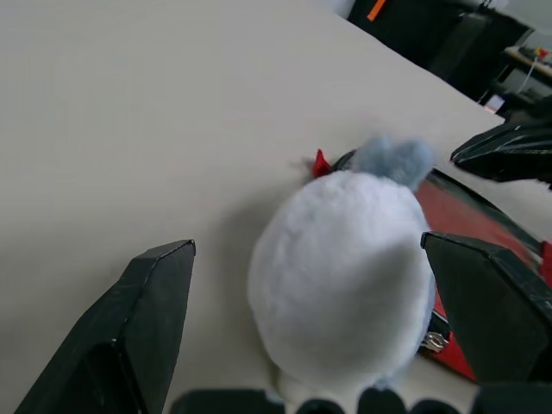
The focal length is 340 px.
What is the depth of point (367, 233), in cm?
10.1
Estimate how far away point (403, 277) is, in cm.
10.1
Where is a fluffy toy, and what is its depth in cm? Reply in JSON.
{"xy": [341, 286], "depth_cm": 9.8}
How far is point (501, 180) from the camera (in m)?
0.182
